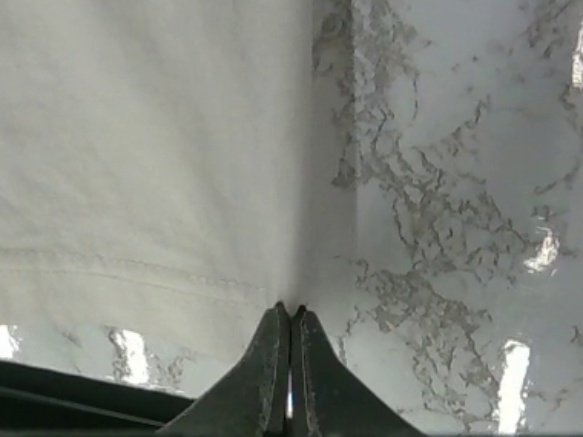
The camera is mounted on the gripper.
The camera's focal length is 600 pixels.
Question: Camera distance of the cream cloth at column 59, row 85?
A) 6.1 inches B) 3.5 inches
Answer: A

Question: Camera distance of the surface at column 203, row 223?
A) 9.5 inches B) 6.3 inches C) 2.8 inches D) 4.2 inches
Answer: B

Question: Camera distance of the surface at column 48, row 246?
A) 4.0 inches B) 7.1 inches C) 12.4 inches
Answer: B

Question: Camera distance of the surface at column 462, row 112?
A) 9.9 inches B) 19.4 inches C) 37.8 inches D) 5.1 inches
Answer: D

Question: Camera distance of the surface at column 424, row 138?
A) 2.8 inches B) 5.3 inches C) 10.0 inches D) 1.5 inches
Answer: B

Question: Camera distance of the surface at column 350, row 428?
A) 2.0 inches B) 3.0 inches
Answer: B

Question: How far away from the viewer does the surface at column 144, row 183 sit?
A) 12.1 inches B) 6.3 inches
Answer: B

